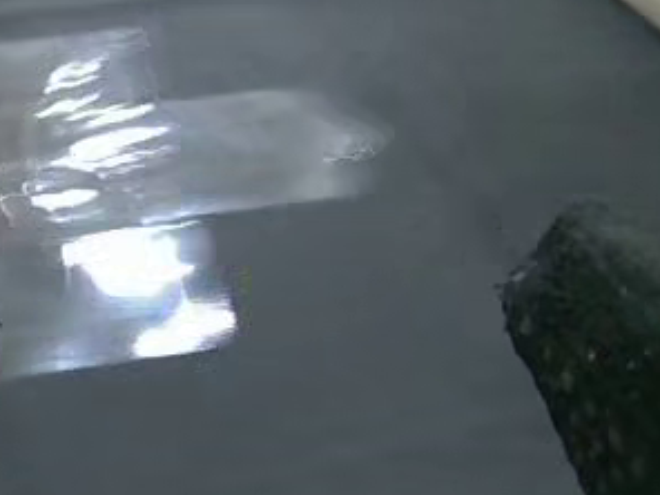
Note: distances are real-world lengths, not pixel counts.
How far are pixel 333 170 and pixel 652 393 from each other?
0.17 m

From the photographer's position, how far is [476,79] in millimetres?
287

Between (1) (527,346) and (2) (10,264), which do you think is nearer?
(1) (527,346)

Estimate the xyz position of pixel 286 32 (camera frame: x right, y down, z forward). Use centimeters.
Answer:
(-1.5, -7.1, 30.2)

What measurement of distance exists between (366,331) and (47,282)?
0.245 feet

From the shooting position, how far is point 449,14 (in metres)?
0.32

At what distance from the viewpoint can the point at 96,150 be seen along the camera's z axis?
0.806 feet

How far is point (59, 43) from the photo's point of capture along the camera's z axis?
0.28 metres

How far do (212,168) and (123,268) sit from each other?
1.70 inches

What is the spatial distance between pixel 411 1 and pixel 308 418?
18.9cm

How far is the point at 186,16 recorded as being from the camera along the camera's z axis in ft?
1.00

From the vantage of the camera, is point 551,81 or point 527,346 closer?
point 527,346

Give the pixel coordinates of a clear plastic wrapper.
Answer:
(139, 163)

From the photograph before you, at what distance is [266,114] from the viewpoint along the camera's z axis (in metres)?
0.26

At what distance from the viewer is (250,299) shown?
208mm

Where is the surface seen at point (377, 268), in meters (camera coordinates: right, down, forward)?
(0.011, 0.005, 0.218)

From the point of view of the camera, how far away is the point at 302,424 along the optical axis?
180mm

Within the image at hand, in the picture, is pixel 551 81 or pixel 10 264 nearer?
pixel 10 264
